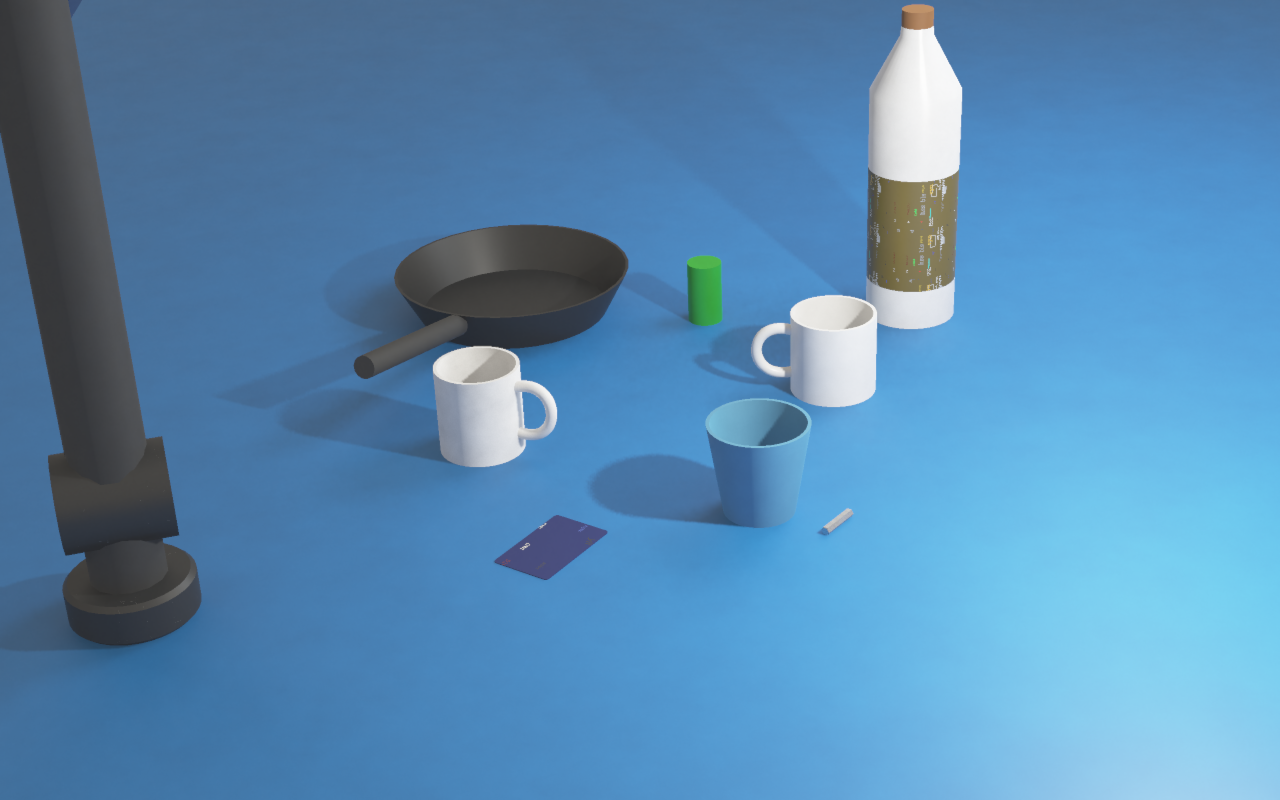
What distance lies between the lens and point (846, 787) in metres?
1.274

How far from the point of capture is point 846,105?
251.8 cm

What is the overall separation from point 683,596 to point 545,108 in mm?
1207

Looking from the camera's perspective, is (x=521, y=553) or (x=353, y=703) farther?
(x=521, y=553)

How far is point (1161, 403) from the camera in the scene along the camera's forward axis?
174.1 cm

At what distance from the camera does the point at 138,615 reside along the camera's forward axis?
1.443 meters

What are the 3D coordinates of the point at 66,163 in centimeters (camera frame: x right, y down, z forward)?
(-39.3, -16.2, 131.3)

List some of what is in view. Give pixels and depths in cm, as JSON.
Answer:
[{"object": "pan", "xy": [502, 287], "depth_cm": 202.2}, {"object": "mug", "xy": [485, 406], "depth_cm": 165.8}]

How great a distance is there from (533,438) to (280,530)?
0.236 meters

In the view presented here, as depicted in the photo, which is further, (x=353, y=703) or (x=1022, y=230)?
(x=1022, y=230)

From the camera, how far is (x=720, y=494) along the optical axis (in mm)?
1585

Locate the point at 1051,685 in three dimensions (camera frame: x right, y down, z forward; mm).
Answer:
(293, 203, 1366)

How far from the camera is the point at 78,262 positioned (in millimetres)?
1341

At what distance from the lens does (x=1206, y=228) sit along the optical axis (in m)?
2.101

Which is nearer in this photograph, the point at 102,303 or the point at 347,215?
the point at 102,303

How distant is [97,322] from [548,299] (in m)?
0.691

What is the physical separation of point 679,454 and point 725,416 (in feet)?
0.358

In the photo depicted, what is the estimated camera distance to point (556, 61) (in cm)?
274.0
